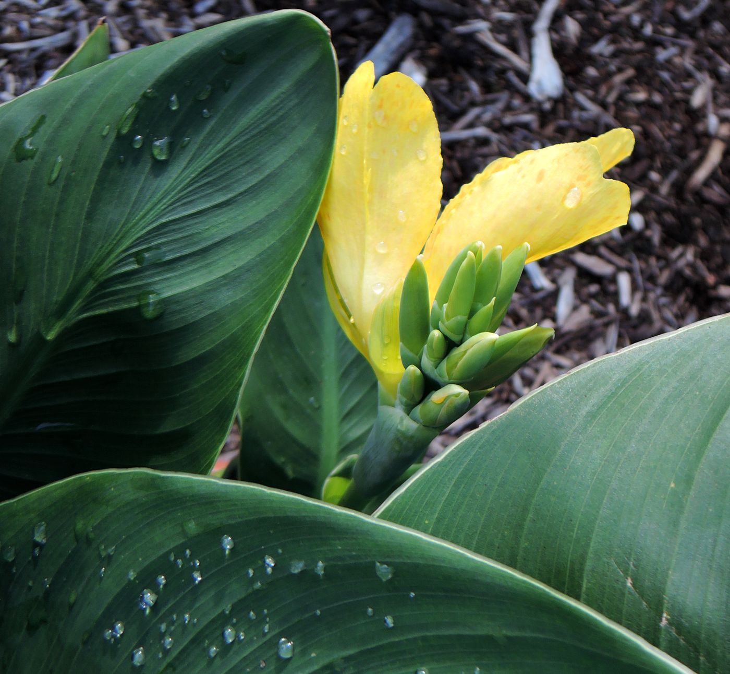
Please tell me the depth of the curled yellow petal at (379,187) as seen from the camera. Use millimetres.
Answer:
Relative to the camera, the curled yellow petal at (379,187) sits at a depth of 271 mm.
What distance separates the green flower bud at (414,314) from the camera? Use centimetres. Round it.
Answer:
The depth of the green flower bud at (414,314) is 26 cm.
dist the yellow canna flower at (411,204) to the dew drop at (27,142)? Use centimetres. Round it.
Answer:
The distance separating the yellow canna flower at (411,204) and the dew drop at (27,142) is roughly 10 cm.
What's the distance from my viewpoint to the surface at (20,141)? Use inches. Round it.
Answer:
The distance from the camera to the surface at (20,141) is 11 in.
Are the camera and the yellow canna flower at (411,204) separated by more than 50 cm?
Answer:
No
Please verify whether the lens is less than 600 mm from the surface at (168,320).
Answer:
Yes
